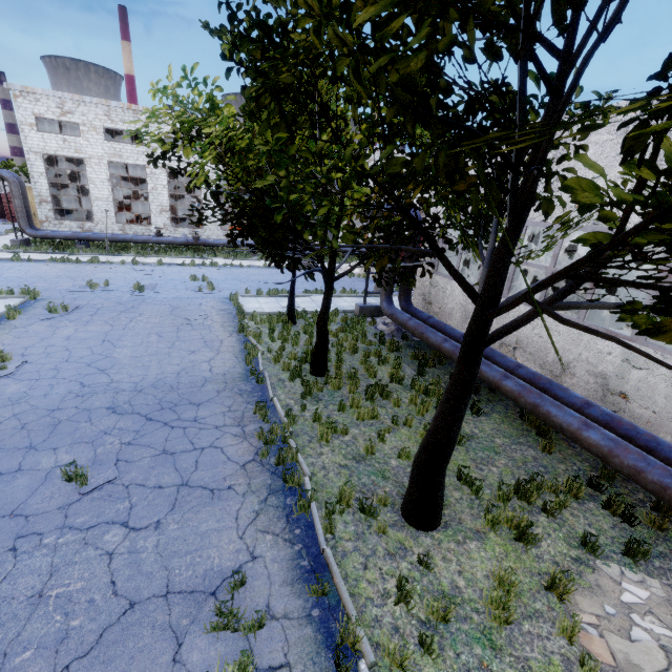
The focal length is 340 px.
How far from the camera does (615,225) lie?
2998mm

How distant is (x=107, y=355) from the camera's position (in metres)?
10.7

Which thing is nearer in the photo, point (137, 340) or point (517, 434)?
point (517, 434)

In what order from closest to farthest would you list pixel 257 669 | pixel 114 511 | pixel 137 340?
pixel 257 669 → pixel 114 511 → pixel 137 340

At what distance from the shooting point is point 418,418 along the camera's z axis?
29.6 ft

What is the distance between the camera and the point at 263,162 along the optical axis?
409 cm

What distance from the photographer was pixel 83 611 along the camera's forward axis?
428cm

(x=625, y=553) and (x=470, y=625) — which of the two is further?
(x=625, y=553)

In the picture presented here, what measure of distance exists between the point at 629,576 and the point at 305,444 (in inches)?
236

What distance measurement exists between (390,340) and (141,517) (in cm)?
1009

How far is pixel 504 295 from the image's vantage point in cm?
1139

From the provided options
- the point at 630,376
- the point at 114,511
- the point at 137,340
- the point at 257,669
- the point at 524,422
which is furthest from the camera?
the point at 137,340

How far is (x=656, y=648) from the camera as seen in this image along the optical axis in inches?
170

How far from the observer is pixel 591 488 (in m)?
7.13

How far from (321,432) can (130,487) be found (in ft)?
12.4

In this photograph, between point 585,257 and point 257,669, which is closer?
point 585,257

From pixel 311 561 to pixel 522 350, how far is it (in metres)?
9.03

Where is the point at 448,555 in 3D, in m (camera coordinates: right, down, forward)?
(1.82, 3.55, 5.43)

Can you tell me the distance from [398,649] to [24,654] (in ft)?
14.1

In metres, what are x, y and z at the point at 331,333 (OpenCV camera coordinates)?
(-0.20, -0.11, 13.91)

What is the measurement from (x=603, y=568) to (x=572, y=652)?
171cm

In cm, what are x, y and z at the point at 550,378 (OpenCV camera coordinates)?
(636, 126, 995)

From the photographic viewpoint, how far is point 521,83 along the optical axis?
2.78m
